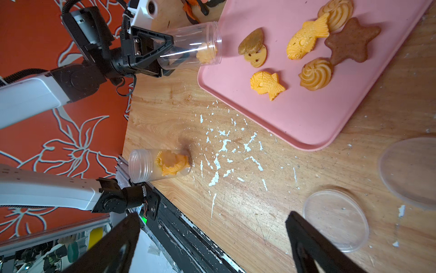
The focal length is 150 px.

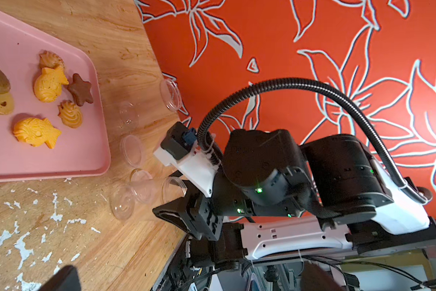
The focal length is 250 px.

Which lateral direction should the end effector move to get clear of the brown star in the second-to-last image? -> Left.
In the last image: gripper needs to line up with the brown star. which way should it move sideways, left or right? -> Left.
